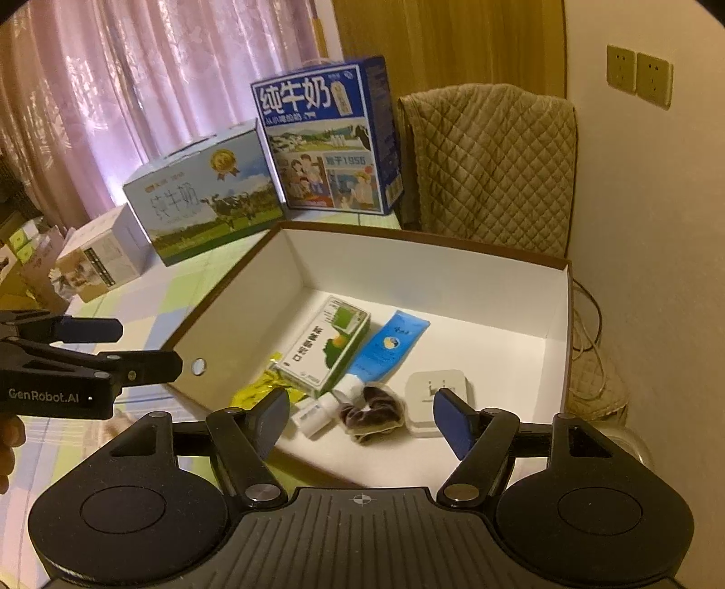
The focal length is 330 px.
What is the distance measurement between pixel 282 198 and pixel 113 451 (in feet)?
2.189

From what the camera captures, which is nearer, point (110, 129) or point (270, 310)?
point (270, 310)

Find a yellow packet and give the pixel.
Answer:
(258, 392)

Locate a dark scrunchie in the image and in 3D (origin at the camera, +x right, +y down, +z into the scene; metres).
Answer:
(372, 412), at (0.010, 0.088, 0.295)

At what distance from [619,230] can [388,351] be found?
596 millimetres

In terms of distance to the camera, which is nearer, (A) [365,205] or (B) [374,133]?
(B) [374,133]

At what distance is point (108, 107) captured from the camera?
3.353ft

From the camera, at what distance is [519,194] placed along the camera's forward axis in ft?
2.214

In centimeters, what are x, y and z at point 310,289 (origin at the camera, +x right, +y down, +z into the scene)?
(-7.3, -3.5, 48.7)

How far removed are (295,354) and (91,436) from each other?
0.333 meters

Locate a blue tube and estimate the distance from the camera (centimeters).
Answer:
[390,346], 38.5 centimeters

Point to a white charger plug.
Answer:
[430,389]

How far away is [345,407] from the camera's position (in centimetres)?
31.6

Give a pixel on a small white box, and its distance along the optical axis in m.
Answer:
[102, 258], 0.556 m

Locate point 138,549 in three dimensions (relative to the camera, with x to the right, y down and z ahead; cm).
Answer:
(-3.5, 3.8, 3.5)

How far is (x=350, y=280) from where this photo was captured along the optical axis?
437 millimetres

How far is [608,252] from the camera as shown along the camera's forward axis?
0.614m

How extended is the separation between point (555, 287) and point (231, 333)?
0.356 meters

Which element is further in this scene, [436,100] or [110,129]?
[110,129]

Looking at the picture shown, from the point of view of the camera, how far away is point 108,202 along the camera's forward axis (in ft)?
4.451

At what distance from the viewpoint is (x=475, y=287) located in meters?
0.351

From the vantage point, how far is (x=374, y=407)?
12.19 inches

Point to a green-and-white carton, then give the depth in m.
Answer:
(324,346), 0.363 m
